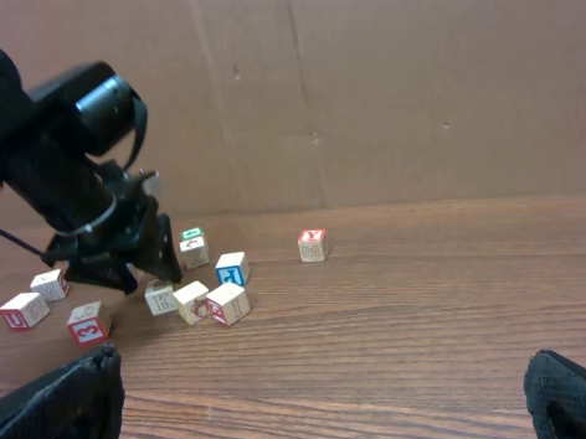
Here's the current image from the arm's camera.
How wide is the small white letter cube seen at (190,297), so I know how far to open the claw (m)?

0.033 m.

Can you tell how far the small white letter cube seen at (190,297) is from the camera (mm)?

425 mm.

